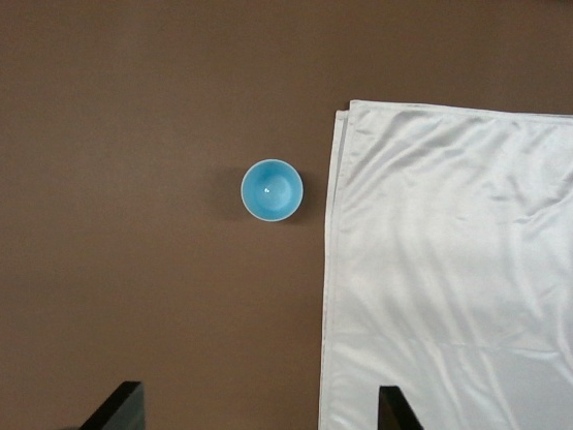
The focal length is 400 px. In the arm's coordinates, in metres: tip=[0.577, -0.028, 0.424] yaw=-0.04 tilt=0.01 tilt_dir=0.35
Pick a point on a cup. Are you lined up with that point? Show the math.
Cup: at (272, 190)
Where the gripper would land: (277, 270)
Offset right in the image: about -0.006 m
Offset up in the image: about 0.117 m
Image right, in the arm's axes = (cos(yaw), sin(yaw)) = (cos(-0.04), sin(-0.04)) = (0.999, -0.040)
Image up, in the arm's axes = (-sin(yaw), cos(yaw)) = (0.040, 0.999)
Move = offset right * image right + offset up * image up = -0.006 * (0.999, -0.040) + 0.117 * (0.040, 0.999) = (-0.001, 0.117) m
Target = tip + move = (0.577, -0.028) + (-0.001, 0.117) = (0.576, 0.089) m
Length of the move = sqrt((-0.001)^2 + 0.117^2) = 0.117 m
Lined up (within 0.02 m)? 0.117 >= 0.02, so no
